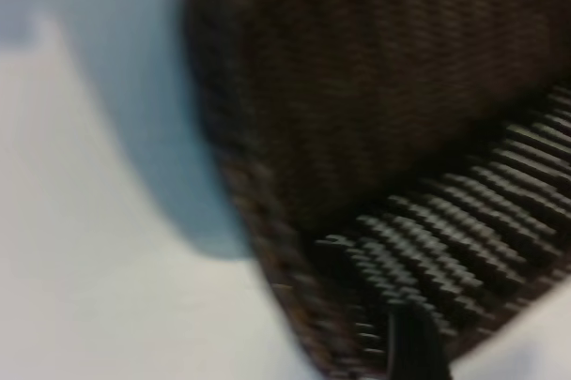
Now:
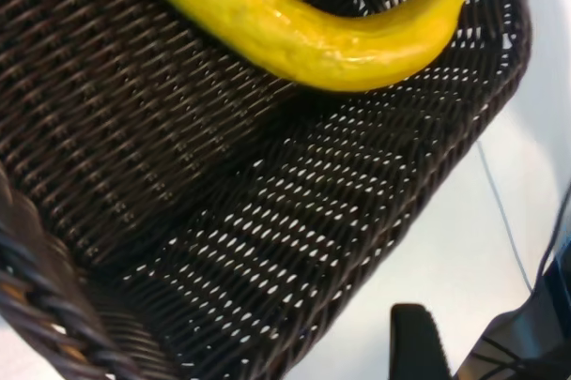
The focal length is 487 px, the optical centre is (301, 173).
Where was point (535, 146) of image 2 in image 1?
out of view
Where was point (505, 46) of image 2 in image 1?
out of view
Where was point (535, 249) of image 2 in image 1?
out of view
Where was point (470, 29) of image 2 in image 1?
out of view
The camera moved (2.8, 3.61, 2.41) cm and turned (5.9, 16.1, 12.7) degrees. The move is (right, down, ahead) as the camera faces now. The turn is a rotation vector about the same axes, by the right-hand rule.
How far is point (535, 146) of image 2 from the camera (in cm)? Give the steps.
In image 1: out of view, so can't triangulate
Estimated depth ≈ 35.7 cm
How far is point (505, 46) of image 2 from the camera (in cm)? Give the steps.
In image 1: out of view, so can't triangulate
Estimated depth ≈ 19.6 cm
